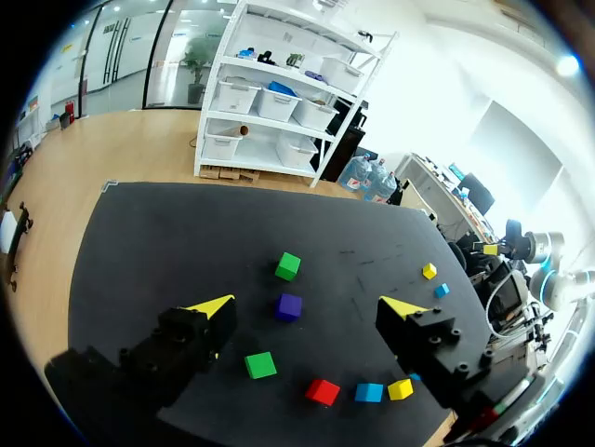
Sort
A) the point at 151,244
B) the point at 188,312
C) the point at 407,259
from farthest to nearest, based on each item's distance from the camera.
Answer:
1. the point at 407,259
2. the point at 151,244
3. the point at 188,312

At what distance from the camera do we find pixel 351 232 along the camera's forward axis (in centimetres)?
47.4

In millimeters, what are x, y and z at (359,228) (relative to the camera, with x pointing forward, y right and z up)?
(498, 138, -3)

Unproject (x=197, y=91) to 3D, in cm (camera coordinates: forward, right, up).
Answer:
(211.1, -166.4, 207.7)

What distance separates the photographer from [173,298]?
0.212 meters

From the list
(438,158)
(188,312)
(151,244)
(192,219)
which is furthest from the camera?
(438,158)

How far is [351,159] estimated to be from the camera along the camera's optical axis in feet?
6.930

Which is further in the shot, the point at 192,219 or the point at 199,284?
the point at 192,219

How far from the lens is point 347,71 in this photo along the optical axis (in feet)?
3.551

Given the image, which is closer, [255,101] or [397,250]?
[397,250]

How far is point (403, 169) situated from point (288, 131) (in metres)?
2.036

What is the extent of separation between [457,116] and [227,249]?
376.1cm

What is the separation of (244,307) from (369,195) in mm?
2205

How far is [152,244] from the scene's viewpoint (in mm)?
244

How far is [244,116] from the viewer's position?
1.197 metres

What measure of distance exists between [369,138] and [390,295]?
8.239 ft

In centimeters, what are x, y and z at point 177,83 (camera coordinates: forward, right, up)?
(187.0, -197.2, 219.9)

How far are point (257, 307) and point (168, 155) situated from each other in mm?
1883

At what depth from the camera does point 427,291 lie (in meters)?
0.445

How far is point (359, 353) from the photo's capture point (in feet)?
0.878

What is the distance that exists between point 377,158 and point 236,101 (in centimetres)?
218.6

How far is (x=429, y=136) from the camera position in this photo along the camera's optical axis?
2.430 meters

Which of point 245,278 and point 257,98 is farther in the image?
point 257,98
